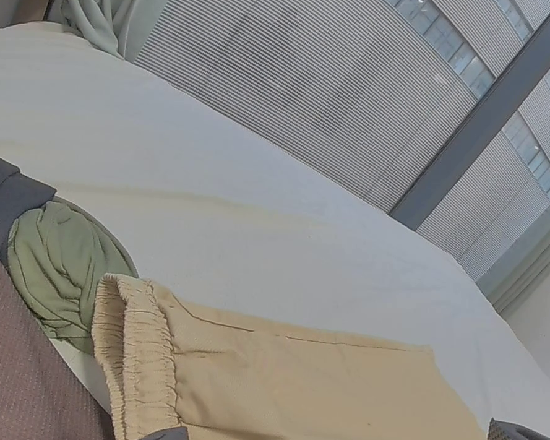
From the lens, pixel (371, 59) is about 1144 mm away.
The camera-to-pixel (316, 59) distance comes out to 1127 mm.
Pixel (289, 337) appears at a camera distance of 321 mm.
